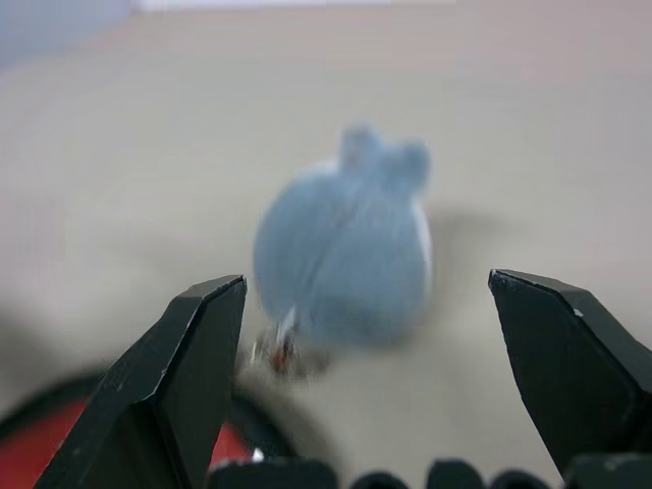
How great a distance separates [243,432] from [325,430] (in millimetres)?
34

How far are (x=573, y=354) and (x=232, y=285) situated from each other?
2.83 inches

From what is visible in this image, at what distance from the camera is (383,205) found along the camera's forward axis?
155 millimetres

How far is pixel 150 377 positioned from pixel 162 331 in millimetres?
10

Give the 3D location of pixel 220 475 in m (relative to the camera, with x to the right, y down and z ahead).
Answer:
(-0.013, 0.031, 0.053)

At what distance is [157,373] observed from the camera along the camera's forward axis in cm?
6.3

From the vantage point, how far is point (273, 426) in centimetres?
16.9

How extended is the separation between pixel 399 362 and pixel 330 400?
0.110 ft

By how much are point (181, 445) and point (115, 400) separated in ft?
0.046

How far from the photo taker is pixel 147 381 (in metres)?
0.061

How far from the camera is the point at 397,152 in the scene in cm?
15.9

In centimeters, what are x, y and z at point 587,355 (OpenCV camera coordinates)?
(4.6, 1.9, 6.9)

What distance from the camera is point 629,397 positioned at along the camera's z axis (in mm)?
61

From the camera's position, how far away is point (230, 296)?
3.68 inches

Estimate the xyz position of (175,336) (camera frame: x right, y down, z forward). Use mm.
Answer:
(-25, 16, 69)

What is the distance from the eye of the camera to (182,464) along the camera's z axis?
65 millimetres

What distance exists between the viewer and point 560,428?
0.076 m

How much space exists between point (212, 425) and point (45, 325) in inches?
8.36
